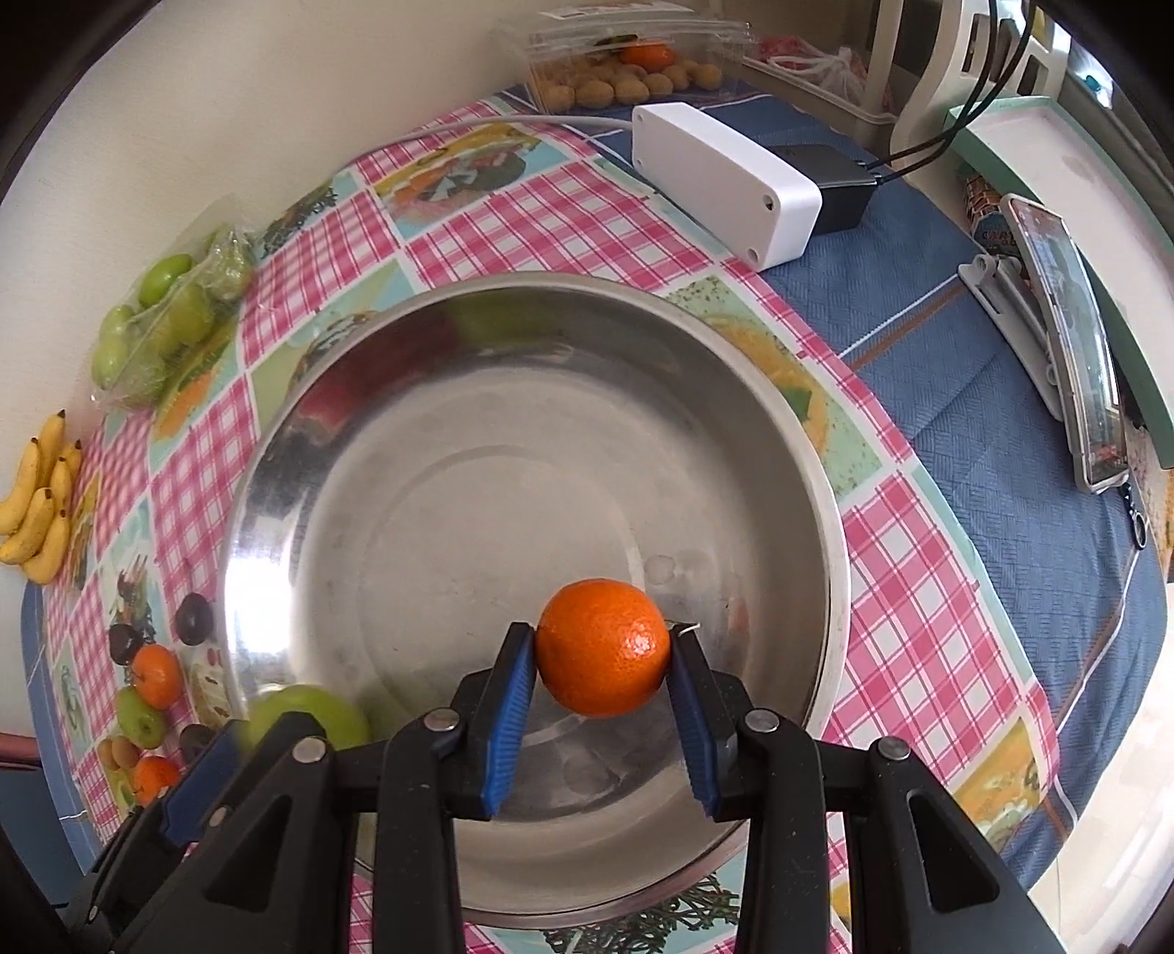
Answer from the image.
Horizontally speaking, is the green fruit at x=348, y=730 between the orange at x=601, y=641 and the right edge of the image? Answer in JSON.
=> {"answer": "no"}
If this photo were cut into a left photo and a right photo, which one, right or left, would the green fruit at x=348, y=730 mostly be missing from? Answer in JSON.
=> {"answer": "right"}
